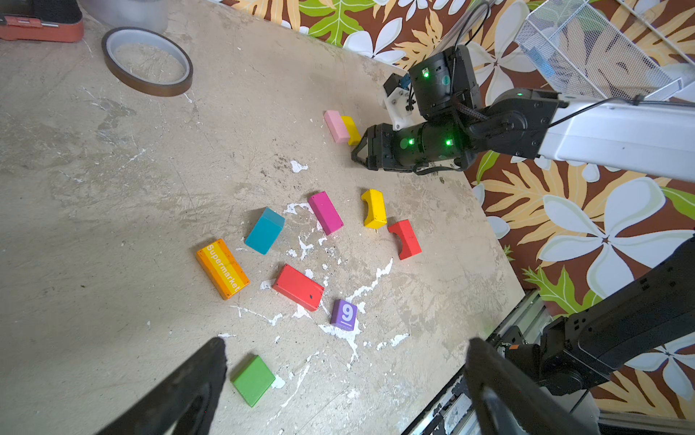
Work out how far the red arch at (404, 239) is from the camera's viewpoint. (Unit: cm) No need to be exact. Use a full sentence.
The distance between the lens and the red arch at (404, 239) is 42 cm.
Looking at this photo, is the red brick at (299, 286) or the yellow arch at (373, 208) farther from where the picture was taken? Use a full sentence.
Seen from the camera, of the red brick at (299, 286) and the yellow arch at (373, 208) the further one is the yellow arch.
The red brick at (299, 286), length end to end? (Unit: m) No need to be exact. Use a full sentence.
The maximum extent of the red brick at (299, 286) is roughly 0.06 m.
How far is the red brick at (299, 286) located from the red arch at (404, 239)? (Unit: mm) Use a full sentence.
Measured point to point, the red brick at (299, 286) and the red arch at (404, 239) are 206 mm apart.
